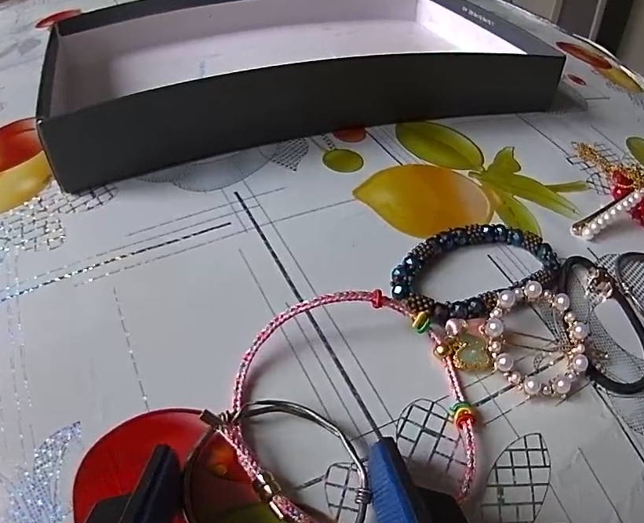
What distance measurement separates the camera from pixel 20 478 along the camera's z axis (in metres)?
0.109

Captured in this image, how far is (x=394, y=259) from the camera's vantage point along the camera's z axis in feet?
0.586

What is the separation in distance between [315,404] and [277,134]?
137 mm

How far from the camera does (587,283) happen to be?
0.587 feet

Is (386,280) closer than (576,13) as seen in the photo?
Yes

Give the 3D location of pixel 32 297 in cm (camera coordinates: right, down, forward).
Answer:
(-10.6, 1.0, 15.5)

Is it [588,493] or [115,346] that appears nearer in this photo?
[588,493]

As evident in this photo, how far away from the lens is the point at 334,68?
0.209m

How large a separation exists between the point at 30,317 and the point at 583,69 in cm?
45.1

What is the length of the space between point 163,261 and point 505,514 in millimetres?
142

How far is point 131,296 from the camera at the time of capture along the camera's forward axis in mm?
158

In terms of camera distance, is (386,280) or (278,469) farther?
(386,280)

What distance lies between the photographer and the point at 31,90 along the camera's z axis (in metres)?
0.281

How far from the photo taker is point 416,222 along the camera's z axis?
194mm

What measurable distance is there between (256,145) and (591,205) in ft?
0.556

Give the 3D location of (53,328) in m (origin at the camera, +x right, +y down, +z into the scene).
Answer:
(-0.092, 0.021, 0.146)

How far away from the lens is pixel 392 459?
101 millimetres
